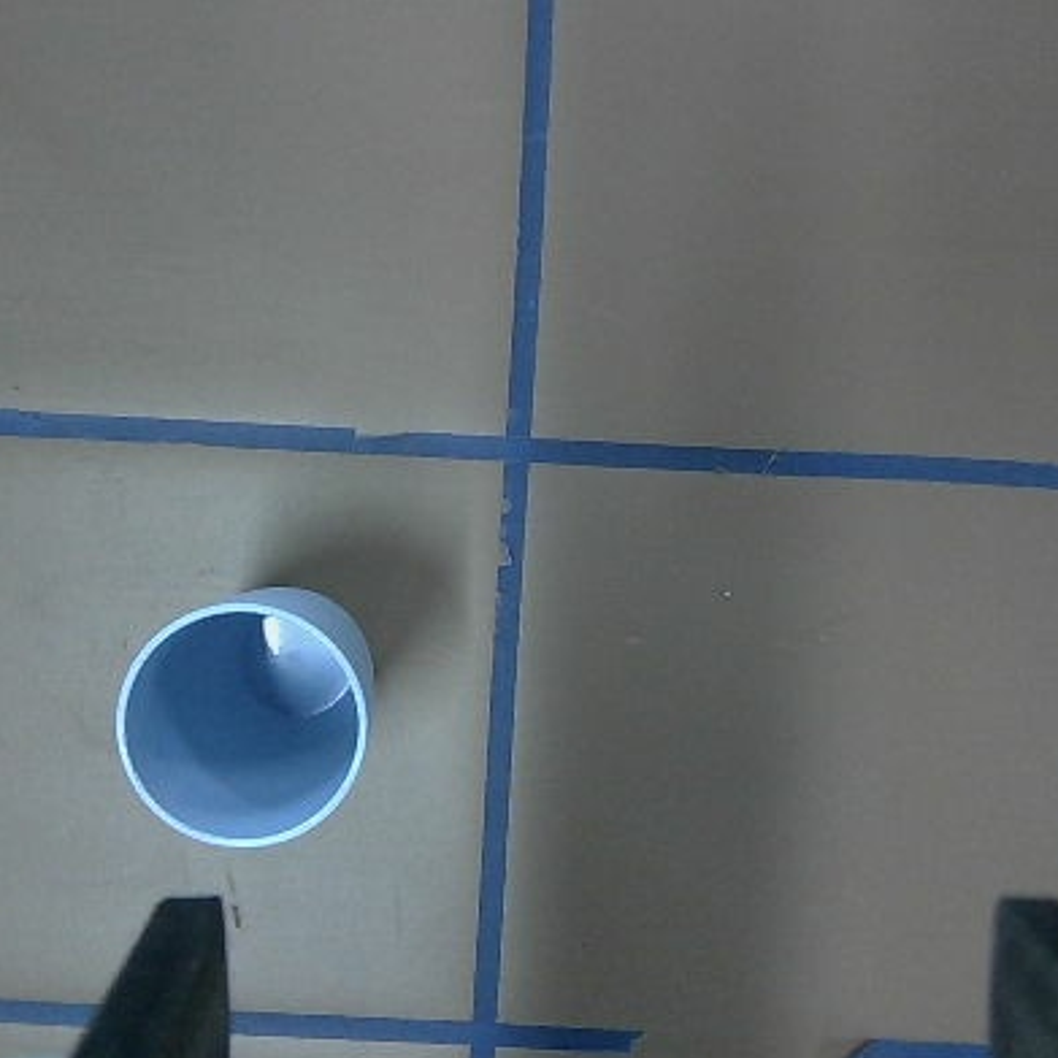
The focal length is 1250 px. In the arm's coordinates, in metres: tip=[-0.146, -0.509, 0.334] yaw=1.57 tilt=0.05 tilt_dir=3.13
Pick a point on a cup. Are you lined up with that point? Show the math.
Cup: at (244, 696)
Spot straight below the gripper: (534, 569)
Gap right in the picture ≈ -0.116 m
Gap up in the picture ≈ -0.049 m
Picture right, in the arm's axes = (cos(yaw), sin(yaw)) = (cos(1.57), sin(1.57)) = (0.001, 1.000)
Picture up, in the arm's axes = (-sin(yaw), cos(yaw)) = (-1.000, 0.001)
Move = gap right × picture right + gap up × picture up = -0.116 × (0.001, 1.000) + (-0.049) × (-1.000, 0.001) = (0.049, -0.116) m
New position = tip + move = (-0.146, -0.509) + (0.049, -0.116) = (-0.097, -0.625) m
Length of the move = √(0.049² + (-0.116)²) = 0.126 m
Lined up (within 0.02 m)? 0.126 ≥ 0.02, so no
